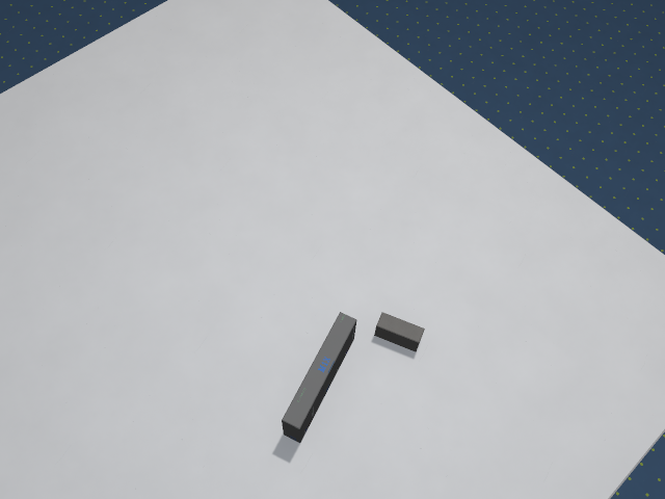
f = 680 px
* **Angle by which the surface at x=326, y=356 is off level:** 0°
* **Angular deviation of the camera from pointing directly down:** 30°
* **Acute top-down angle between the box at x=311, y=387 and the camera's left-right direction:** 64°
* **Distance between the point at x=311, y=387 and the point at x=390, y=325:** 120 mm
